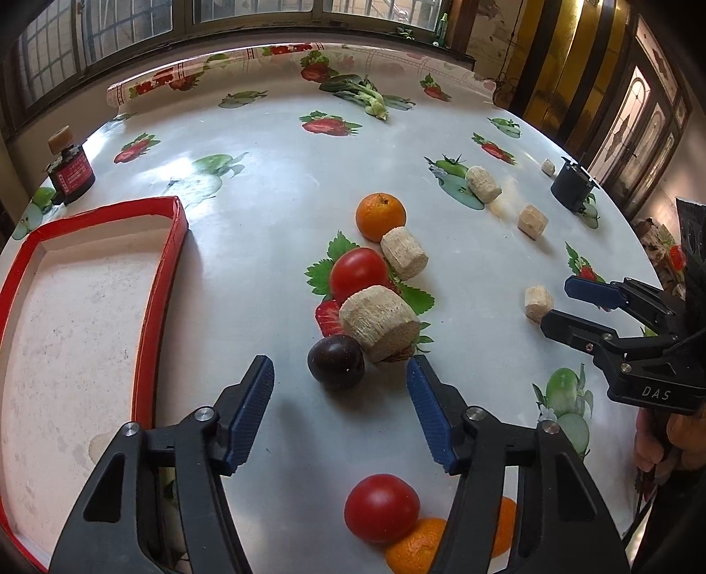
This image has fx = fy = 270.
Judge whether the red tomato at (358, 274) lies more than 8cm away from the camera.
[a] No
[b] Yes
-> [b]
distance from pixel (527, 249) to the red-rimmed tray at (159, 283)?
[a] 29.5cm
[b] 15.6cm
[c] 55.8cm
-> [a]
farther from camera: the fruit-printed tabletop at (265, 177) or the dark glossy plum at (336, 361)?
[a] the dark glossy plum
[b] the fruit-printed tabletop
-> [b]
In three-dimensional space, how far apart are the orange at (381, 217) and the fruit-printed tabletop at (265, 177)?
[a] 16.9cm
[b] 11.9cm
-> [b]
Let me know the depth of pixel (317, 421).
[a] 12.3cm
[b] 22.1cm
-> [a]
